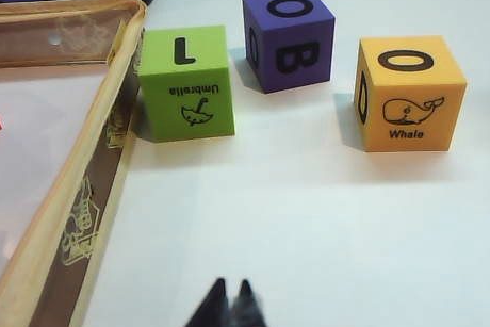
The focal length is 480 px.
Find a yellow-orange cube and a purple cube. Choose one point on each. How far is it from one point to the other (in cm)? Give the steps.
Yellow-orange cube: pixel (408, 93), depth ≈ 26.1 cm
Purple cube: pixel (290, 38), depth ≈ 31.7 cm
Difference in the image plane ≈ 7.3 cm
Depth difference = 31.7 − 26.1 = 5.6 cm
Straight-line distance = √(difference in the image plane² + depth difference²) = √(7.3² + 5.6²) = 9.2 cm
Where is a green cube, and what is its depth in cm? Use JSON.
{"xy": [185, 83], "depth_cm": 27.4}
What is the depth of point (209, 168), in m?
0.282
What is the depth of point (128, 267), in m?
0.232
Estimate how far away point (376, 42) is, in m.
0.294
